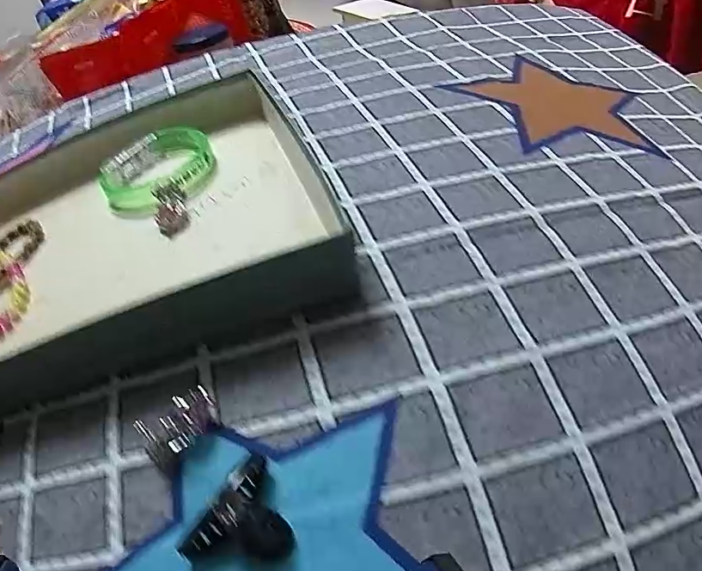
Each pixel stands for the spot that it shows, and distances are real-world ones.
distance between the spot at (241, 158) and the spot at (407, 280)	150 millimetres
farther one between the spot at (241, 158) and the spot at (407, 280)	The spot at (241, 158)
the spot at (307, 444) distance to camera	183 millimetres
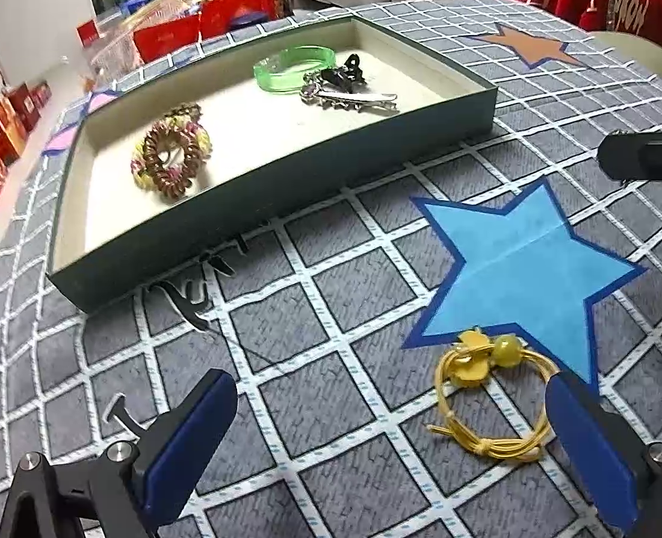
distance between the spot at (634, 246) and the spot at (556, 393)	134 millimetres
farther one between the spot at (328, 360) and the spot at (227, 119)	The spot at (227, 119)
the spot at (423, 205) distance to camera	194 millimetres
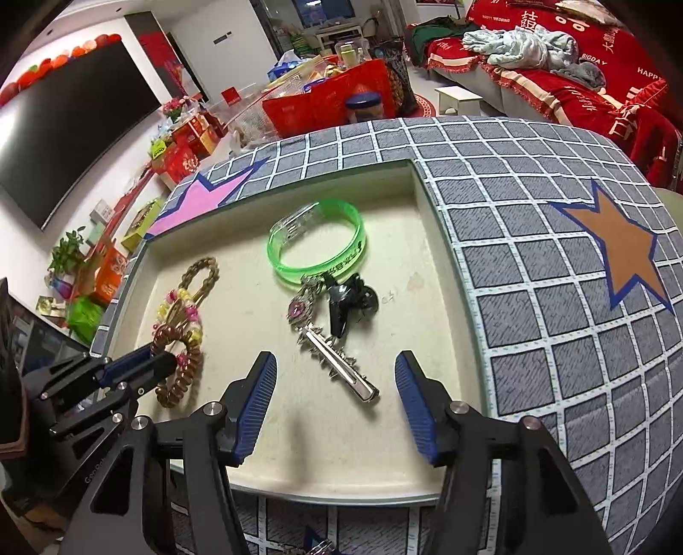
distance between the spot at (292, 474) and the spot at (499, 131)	386 millimetres
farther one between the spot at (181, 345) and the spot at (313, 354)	The spot at (181, 345)
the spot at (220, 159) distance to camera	1877 millimetres
